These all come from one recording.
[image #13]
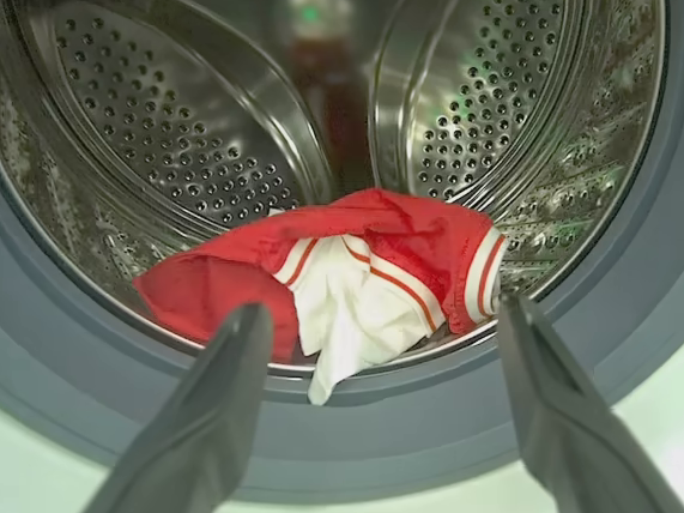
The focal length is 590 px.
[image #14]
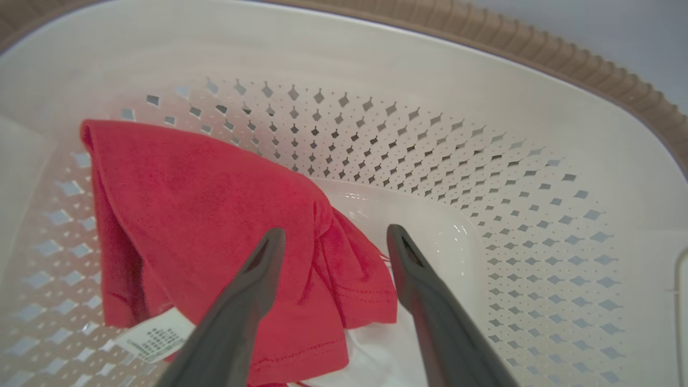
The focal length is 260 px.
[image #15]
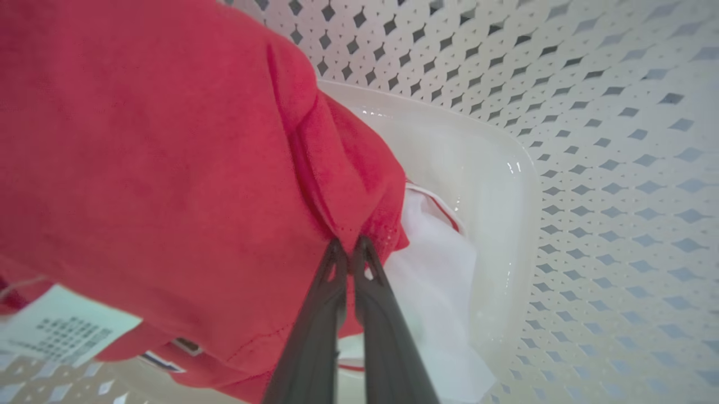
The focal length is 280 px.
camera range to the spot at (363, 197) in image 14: 0.18m.
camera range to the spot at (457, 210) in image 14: 0.18m.
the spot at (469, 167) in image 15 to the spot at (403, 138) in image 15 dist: 0.03m.
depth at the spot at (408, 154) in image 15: 0.13m.
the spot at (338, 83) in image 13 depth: 0.47m.
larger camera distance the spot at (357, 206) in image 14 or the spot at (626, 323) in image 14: The spot at (357, 206) in image 14.
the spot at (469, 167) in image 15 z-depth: 0.13m.
